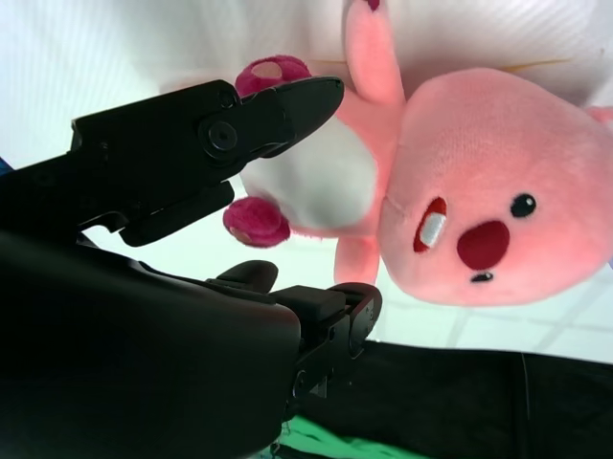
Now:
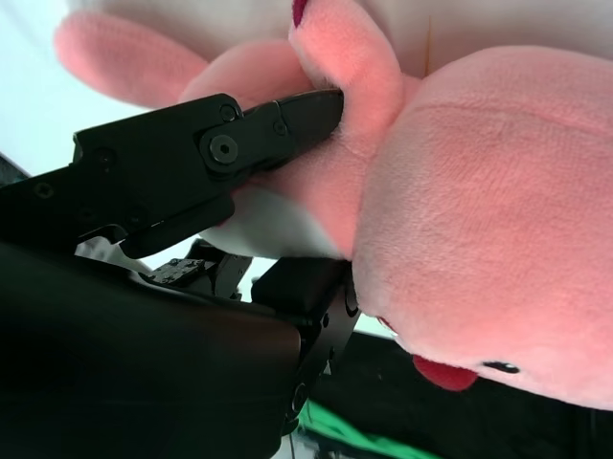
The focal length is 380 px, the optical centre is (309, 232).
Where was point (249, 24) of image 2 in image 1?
hidden
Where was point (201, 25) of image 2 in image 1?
hidden
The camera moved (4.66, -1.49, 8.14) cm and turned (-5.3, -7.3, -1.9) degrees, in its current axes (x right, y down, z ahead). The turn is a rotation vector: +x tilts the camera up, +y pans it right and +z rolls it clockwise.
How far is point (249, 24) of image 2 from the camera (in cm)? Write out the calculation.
Match in image 1: hidden, so can't triangulate
Depth by eye ≈ 14.1 cm
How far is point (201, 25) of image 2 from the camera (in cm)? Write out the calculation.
Match in image 1: hidden, so can't triangulate
Depth by eye ≈ 14.7 cm
